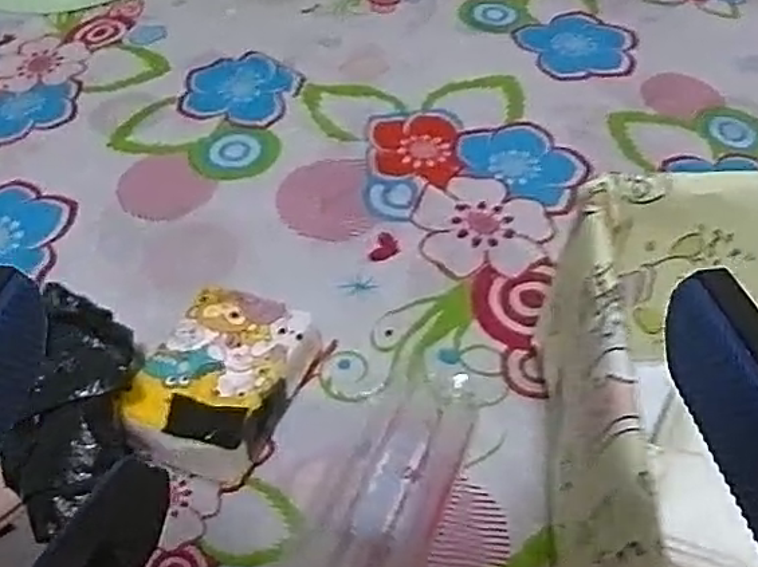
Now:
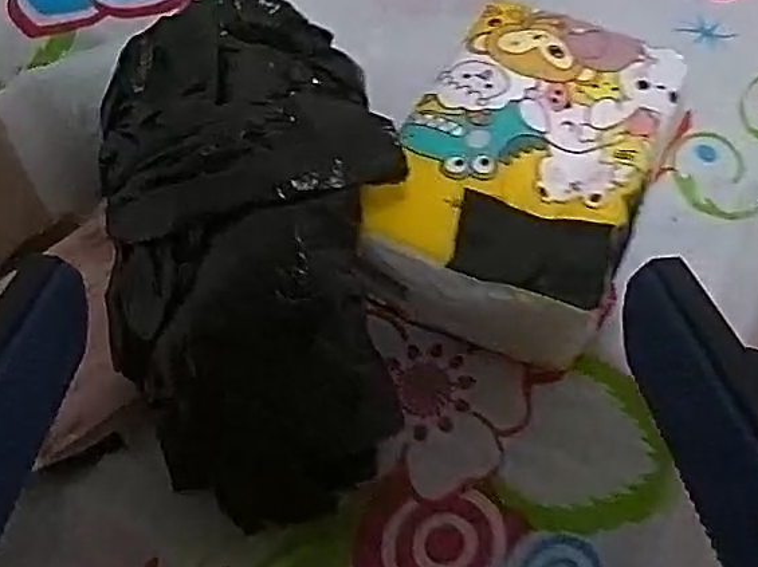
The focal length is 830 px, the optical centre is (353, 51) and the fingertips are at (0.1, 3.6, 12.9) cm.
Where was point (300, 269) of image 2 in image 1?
[84, 435]
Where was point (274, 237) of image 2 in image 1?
[71, 419]
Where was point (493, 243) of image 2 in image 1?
[187, 420]
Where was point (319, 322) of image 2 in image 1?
[95, 457]
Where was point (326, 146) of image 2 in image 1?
[95, 376]
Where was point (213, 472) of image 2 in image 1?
[52, 532]
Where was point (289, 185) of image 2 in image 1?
[76, 394]
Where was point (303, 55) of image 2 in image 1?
[90, 328]
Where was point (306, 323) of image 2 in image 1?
[88, 457]
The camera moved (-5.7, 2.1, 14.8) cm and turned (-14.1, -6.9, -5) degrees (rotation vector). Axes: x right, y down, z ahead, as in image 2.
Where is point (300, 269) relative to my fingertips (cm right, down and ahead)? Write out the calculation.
Match in image 1: (84, 435)
Lens distortion: too large to triangulate
Depth by eye ≈ 12.5 cm
Right of the camera = (x - centre x) × depth / focal length = (300 - 353) × 12.5 / 830 = -0.8 cm
Down from the camera = (y - centre y) × depth / focal length = (269 - 51) × 12.5 / 830 = 3.3 cm
From the fingertips = (right, down, depth) - fingertips = (-0.8, 3.3, 12.5) - (0.1, 3.6, 12.9) = (-0.9, -0.3, -0.4) cm
Between the fingers? yes
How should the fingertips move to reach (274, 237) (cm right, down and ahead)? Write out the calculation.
Match in image 1: (71, 419)
Lens distortion: too large to triangulate
Depth by eye ≈ 12.7 cm
Right of the camera = (x - centre x) × depth / focal length = (274 - 353) × 12.7 / 830 = -1.2 cm
Down from the camera = (y - centre y) × depth / focal length = (237 - 51) × 12.7 / 830 = 2.8 cm
From the fingertips = (right, down, depth) - fingertips = (-1.2, 2.8, 12.7) - (0.1, 3.6, 12.9) = (-1.3, -0.8, -0.2) cm
Between the fingers? yes
